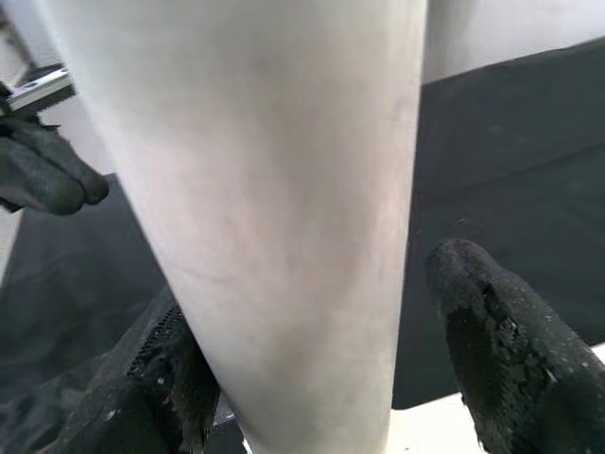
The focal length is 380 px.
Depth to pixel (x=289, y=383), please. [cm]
Its depth is about 6.2 centimeters.
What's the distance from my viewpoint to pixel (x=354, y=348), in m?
0.062 meters, roughly.
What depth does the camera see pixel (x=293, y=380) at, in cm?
That's 6.2 centimeters.
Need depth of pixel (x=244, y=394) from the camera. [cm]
Close to 6.7 centimeters.
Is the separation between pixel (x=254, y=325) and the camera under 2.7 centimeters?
No.
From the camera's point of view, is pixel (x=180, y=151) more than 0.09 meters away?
No.
